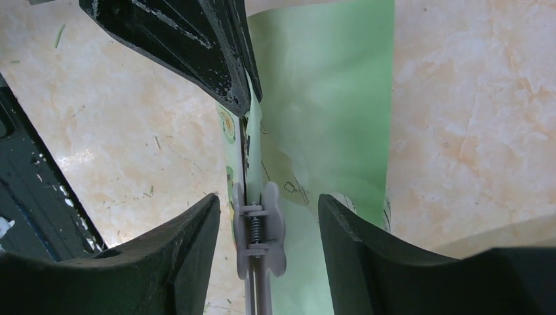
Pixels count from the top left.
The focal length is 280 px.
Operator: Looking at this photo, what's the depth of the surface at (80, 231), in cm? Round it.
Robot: Maybe 36 centimetres.
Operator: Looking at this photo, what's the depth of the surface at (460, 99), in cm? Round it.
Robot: Maybe 31 centimetres.
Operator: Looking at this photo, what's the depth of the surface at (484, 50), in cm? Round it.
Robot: Maybe 29 centimetres.
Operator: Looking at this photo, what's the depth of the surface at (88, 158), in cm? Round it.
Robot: Maybe 33 centimetres.
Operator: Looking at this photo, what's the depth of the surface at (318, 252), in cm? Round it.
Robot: Maybe 19 centimetres.
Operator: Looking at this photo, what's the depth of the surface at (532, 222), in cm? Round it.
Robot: Maybe 35 centimetres.
